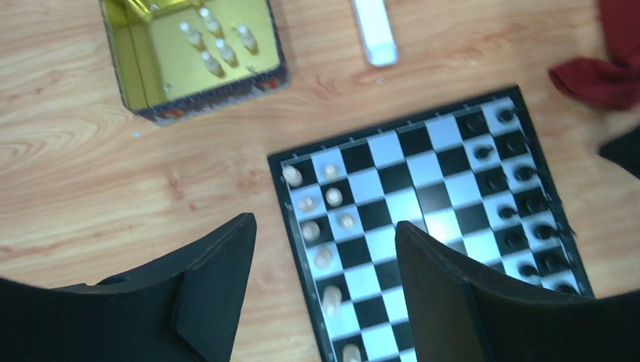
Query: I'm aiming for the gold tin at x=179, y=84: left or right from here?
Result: left
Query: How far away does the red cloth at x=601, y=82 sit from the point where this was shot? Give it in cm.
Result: 34.3 centimeters
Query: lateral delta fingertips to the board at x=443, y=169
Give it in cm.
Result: right by 12.2 centimeters
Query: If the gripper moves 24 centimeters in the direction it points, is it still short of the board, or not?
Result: no
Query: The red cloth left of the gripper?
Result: no
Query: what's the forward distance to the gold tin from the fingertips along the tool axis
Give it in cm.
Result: 24.9 centimeters
